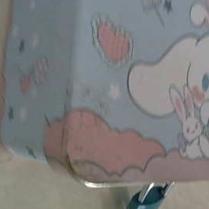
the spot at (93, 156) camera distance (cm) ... 10.2
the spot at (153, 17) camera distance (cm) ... 12.0
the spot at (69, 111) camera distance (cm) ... 9.8
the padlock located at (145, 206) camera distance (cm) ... 17.9
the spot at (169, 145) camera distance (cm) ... 12.5
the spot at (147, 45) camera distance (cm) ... 11.7
